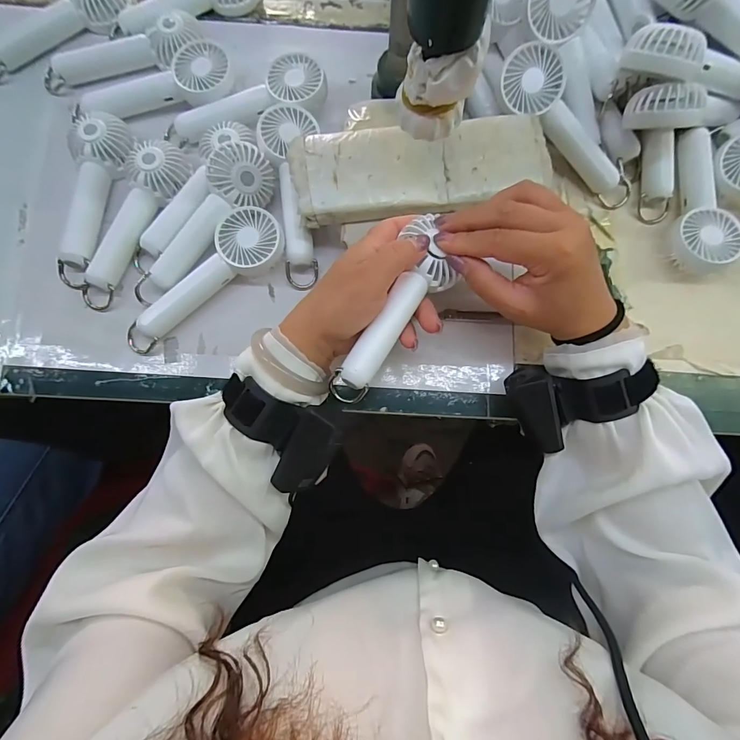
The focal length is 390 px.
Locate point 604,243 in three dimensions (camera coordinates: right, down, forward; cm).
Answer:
(22.4, -12.1, 37.7)

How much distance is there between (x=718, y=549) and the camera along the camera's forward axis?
295 mm

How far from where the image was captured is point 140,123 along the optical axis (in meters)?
0.385

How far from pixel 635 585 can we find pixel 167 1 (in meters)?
0.659

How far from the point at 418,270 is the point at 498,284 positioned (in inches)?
2.28

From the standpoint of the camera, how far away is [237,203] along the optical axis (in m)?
0.347

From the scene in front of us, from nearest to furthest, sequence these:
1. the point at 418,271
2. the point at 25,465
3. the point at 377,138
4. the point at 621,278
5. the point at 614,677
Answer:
1. the point at 614,677
2. the point at 418,271
3. the point at 377,138
4. the point at 621,278
5. the point at 25,465

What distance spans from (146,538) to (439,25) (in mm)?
365

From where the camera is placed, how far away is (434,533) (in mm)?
517

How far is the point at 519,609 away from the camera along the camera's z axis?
250mm

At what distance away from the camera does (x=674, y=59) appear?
305 mm

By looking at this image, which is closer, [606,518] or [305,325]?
[305,325]

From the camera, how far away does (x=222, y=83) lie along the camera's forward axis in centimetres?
37.7

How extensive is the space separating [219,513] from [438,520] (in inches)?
12.76

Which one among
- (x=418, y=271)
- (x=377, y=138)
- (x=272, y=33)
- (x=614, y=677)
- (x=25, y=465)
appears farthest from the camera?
(x=25, y=465)

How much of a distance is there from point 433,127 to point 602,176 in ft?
0.649

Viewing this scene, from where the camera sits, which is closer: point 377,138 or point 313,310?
point 313,310

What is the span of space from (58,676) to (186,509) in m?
0.102

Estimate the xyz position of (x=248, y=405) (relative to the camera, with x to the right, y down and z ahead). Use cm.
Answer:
(-8.6, 2.5, 28.0)

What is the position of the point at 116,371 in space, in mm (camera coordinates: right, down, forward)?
(-225, 1, 350)

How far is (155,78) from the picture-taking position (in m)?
0.371

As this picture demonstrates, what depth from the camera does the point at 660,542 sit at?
0.288 meters

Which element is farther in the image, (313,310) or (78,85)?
(78,85)
